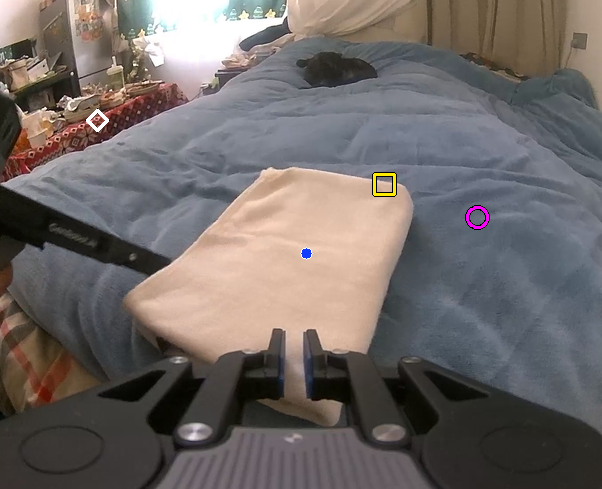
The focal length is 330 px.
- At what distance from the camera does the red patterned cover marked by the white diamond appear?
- 112.9 cm
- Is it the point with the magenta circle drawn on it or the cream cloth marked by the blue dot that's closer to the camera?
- the cream cloth marked by the blue dot
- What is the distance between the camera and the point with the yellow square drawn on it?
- 27.3 cm
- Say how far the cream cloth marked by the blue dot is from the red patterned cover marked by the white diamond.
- 137.3 cm
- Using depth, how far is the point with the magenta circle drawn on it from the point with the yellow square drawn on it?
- 9.0 cm
